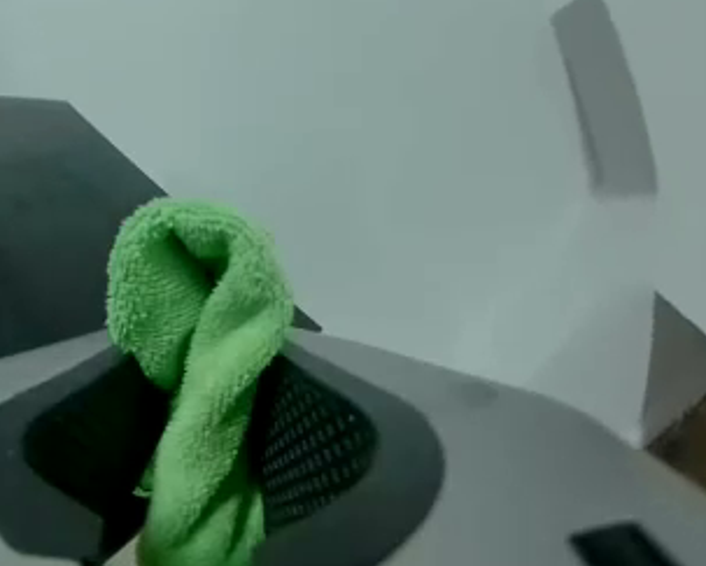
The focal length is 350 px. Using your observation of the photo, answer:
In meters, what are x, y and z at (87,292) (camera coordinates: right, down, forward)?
(-0.158, 0.016, 0.181)

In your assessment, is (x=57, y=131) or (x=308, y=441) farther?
(x=57, y=131)

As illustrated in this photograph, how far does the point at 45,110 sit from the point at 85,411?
397 mm

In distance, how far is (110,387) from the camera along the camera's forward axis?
2.85 inches

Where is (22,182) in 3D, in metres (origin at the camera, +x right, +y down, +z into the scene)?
(-0.249, -0.061, 0.183)

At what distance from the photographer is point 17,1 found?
1.316ft

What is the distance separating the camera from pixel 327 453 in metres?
0.09

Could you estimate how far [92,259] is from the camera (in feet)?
0.65

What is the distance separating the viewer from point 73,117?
0.922ft

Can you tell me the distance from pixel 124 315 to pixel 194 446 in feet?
0.13

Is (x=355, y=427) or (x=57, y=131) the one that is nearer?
(x=355, y=427)

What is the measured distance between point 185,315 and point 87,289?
153 millimetres

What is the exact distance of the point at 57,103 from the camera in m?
0.28

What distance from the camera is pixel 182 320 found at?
0.278ft

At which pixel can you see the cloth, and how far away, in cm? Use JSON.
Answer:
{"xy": [196, 341], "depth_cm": 8.6}

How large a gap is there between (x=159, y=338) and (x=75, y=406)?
0.03 metres

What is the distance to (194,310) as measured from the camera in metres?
0.09
